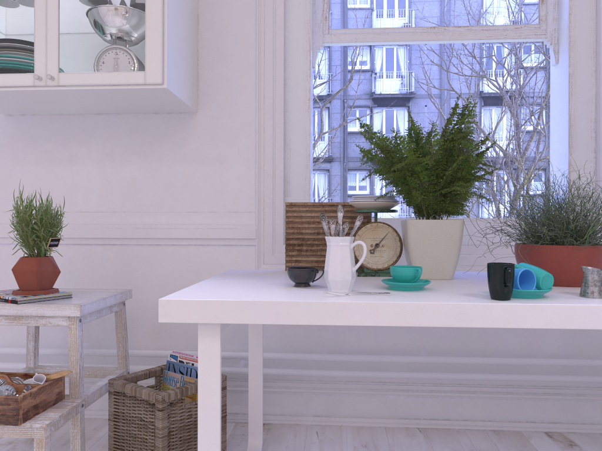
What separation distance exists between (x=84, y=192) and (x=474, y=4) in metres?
1.82

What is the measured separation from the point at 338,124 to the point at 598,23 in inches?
137

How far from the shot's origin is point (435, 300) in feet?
3.60

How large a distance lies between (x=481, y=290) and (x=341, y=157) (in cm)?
426

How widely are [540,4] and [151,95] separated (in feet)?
5.34

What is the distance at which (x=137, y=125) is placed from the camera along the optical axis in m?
2.15

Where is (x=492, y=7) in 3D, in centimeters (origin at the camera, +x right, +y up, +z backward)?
(80, 92, -219)

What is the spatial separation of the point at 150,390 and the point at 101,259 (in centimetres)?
76

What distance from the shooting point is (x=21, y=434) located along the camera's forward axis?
4.54 feet

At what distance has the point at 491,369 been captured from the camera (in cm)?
205

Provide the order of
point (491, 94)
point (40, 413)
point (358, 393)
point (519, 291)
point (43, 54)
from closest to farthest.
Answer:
point (519, 291) → point (40, 413) → point (43, 54) → point (358, 393) → point (491, 94)

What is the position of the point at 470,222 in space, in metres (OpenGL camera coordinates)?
(0.68, 0.01, -2.09)

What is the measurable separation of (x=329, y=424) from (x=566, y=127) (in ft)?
4.93

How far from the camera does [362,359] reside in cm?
202

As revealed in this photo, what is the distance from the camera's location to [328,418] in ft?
6.65

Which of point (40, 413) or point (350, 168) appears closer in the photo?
point (40, 413)

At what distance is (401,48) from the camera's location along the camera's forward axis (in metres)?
5.38

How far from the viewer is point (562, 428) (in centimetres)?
196

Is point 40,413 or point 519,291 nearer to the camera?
point 519,291

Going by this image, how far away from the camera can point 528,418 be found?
2.00 m

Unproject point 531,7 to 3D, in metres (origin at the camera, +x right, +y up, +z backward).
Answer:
(0.96, 0.91, -2.18)

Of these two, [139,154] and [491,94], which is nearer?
[139,154]

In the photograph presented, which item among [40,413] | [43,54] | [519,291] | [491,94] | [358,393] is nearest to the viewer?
[519,291]
